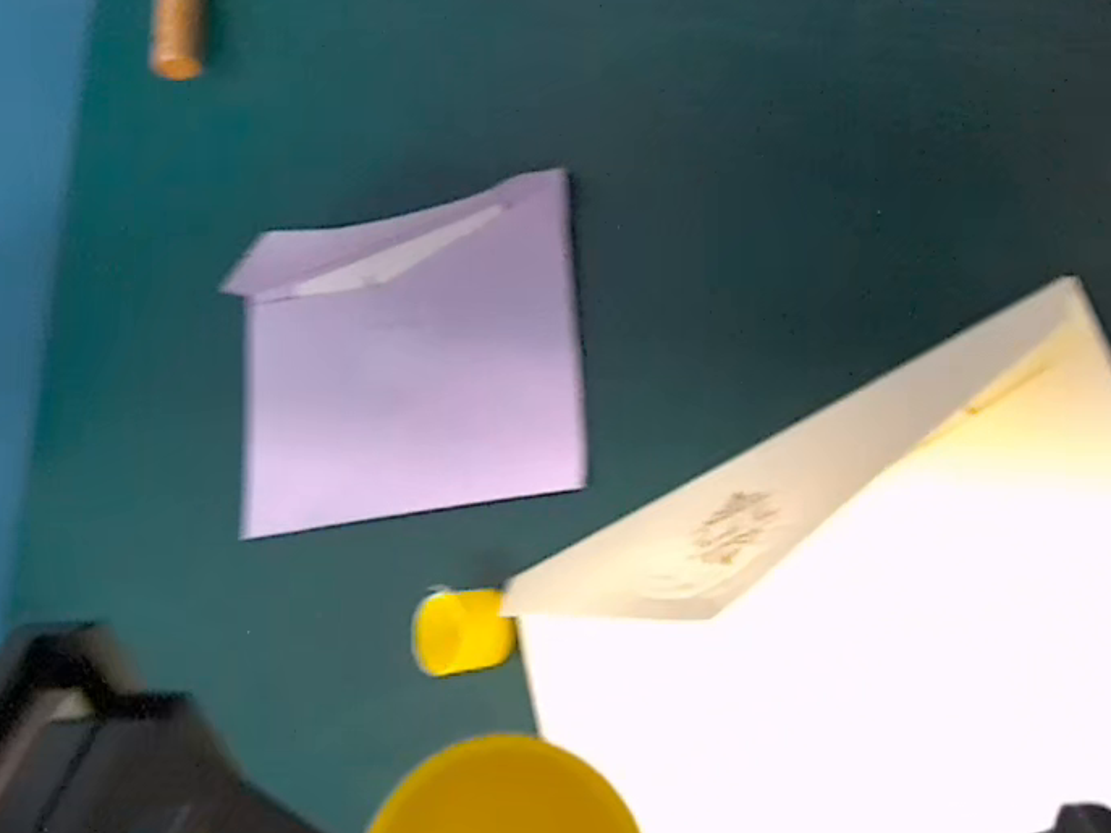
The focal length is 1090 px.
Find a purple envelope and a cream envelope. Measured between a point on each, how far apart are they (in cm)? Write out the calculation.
Purple envelope: pixel (411, 322), depth ~ 45.3 cm
Cream envelope: pixel (908, 633), depth ~ 29.4 cm
Gap in the image plane ~ 17.7 cm
Depth gap = 45.3 - 29.4 = 15.9 cm
Straight-line distance = sqrt(gap in the image plane**2 + depth gap**2) = sqrt(17.7**2 + 15.9**2) = 23.8 cm
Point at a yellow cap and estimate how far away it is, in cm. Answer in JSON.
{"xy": [464, 633], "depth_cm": 38.7}
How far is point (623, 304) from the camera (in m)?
0.378
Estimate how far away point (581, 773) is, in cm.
9.9
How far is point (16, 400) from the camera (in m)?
0.703
